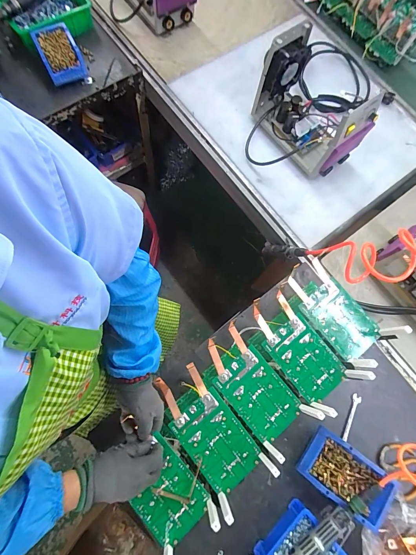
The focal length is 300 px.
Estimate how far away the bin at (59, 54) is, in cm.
88.6
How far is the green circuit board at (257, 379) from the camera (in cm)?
61.1
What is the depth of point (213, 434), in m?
0.566
